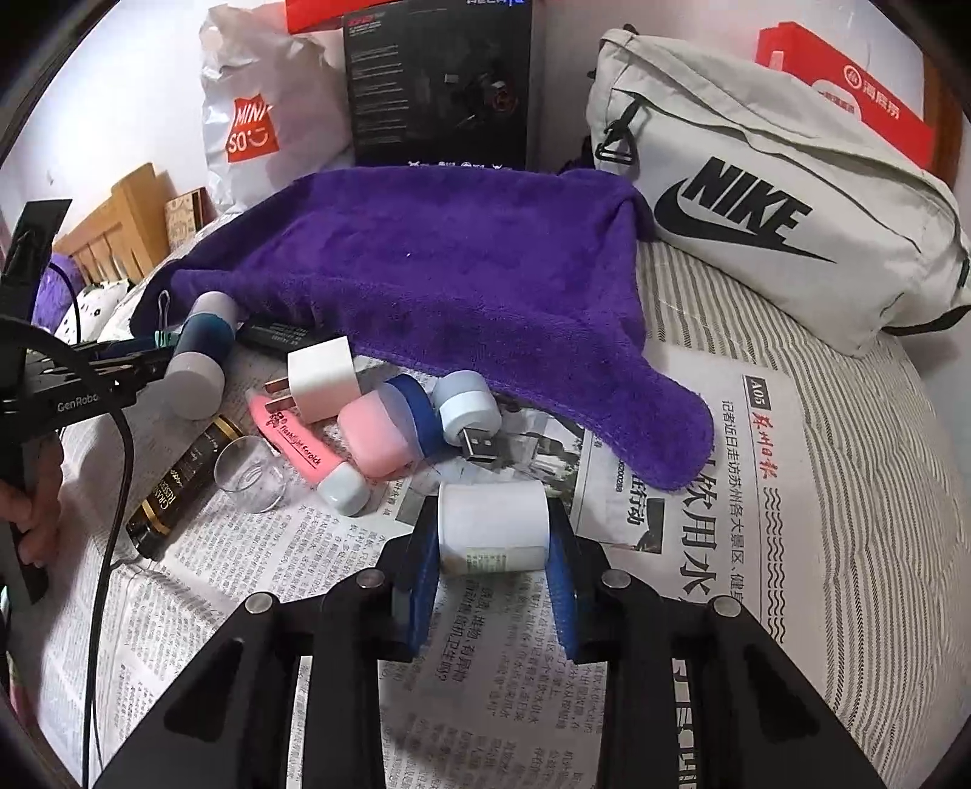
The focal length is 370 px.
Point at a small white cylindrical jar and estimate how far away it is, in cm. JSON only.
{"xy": [493, 525], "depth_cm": 9.8}
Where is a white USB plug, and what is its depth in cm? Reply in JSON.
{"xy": [467, 406], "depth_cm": 13.1}
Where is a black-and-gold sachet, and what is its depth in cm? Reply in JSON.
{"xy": [181, 485], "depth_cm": 11.6}
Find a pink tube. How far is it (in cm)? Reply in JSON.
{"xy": [298, 442], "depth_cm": 13.2}
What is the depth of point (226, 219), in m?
0.36
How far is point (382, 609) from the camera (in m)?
0.07
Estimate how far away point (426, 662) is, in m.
0.09
